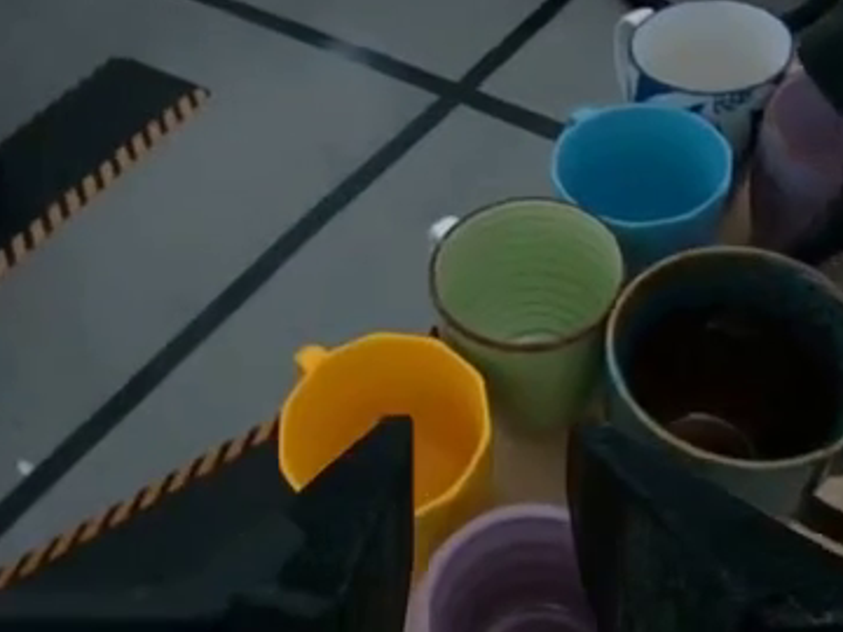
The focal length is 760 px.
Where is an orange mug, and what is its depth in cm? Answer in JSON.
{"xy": [394, 373], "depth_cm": 33.8}
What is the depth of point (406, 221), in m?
1.88
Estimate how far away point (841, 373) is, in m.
0.29
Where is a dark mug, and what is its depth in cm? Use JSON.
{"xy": [743, 373], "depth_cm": 32.9}
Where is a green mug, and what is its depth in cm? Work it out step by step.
Location: (525, 268)
Endpoints: (526, 200), (526, 429)
Size in pixels = 429 - 200 = 229 px
Physical size ~ 10.8 cm
Depth = focal length * physical size / size in pixels = 760 * 10.8 / 229 = 35.8 cm
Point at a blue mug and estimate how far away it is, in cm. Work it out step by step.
Location: (640, 153)
Endpoints: (556, 188), (729, 188)
Size in pixels = 729 - 556 = 173 px
Physical size ~ 8.4 cm
Depth = focal length * physical size / size in pixels = 760 * 8.4 / 173 = 36.9 cm
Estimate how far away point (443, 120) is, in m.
2.10
